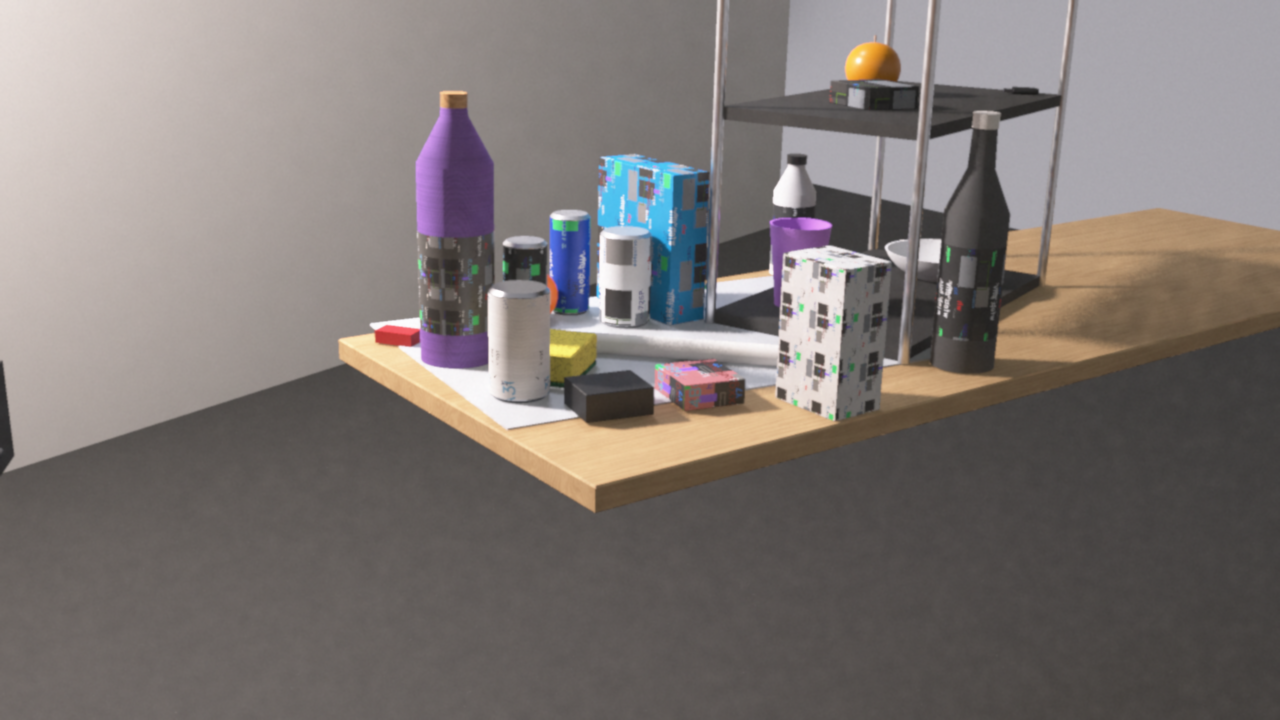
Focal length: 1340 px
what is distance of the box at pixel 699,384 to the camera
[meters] 1.4 metres
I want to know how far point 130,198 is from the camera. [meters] 3.6 metres
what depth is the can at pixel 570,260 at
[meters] 1.8 metres
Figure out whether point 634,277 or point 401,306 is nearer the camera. point 634,277
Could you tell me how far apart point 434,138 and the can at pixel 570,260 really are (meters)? 0.3 metres
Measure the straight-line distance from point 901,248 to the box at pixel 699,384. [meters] 0.7 metres
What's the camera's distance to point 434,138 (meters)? 1.5 metres
